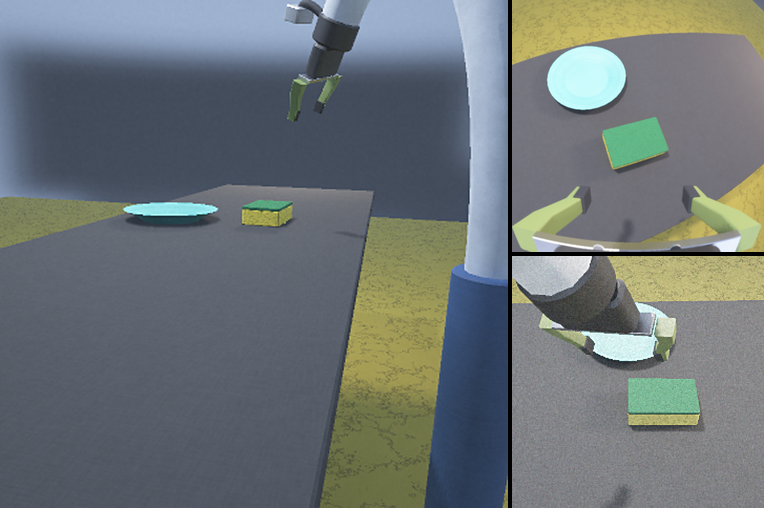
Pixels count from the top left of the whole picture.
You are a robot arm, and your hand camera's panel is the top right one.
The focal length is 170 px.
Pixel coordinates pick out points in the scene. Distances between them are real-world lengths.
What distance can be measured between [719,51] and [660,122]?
39.6 cm

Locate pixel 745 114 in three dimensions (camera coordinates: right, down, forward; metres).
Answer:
(0.333, -0.036, 0.466)

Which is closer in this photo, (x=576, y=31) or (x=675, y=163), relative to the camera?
(x=675, y=163)

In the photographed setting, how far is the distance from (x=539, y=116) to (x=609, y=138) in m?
0.173

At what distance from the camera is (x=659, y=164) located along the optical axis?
359 mm

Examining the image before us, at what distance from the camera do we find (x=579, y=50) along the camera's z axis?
1.315 feet

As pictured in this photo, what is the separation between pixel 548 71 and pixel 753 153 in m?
0.606

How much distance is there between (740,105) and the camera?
1.555 ft

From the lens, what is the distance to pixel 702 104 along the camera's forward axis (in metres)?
0.439

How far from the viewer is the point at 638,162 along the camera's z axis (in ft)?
1.154

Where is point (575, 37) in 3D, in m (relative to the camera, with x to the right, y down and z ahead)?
(-0.517, -0.741, 1.255)

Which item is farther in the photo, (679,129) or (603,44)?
(603,44)

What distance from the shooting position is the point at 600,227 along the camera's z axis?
29.0 centimetres

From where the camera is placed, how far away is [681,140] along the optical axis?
0.389 m

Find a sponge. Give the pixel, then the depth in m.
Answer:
(634, 142), 0.328 m

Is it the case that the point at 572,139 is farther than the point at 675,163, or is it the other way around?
the point at 675,163

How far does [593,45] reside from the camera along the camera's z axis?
0.439m

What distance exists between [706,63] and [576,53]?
1.289ft

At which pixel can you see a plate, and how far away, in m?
(586, 77), 0.393 m
